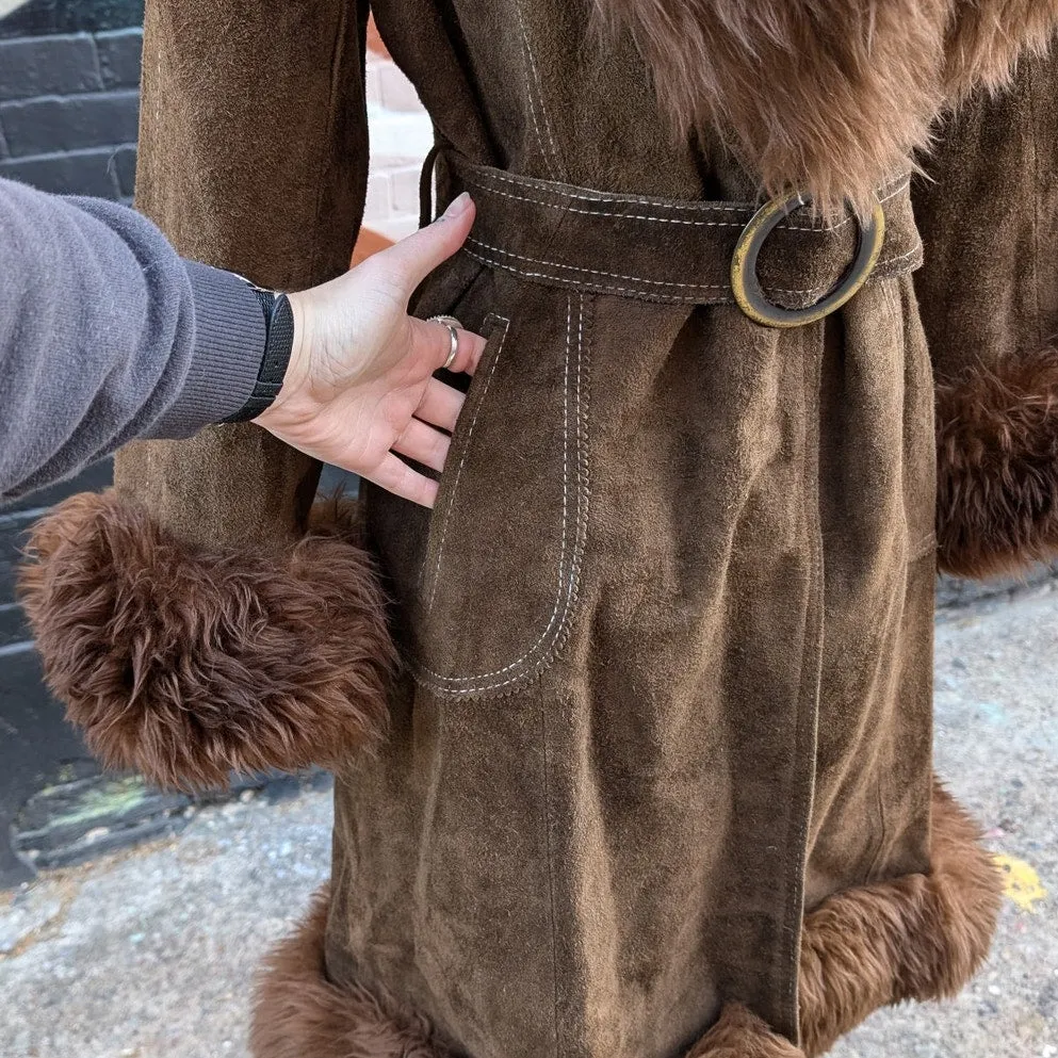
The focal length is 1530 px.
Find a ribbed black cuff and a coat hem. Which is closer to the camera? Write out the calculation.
Ribbed black cuff: pixel (216, 353), depth ≈ 73.9 cm
Coat hem: pixel (831, 965), depth ≈ 99.8 cm
Comparison: 73.9 < 99.8
Closer: ribbed black cuff
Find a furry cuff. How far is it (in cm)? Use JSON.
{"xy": [208, 645], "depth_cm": 83.8}
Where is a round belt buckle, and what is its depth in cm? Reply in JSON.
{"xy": [758, 241], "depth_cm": 78.0}
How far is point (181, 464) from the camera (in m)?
0.852
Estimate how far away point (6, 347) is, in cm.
66.1
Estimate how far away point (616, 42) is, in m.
0.748
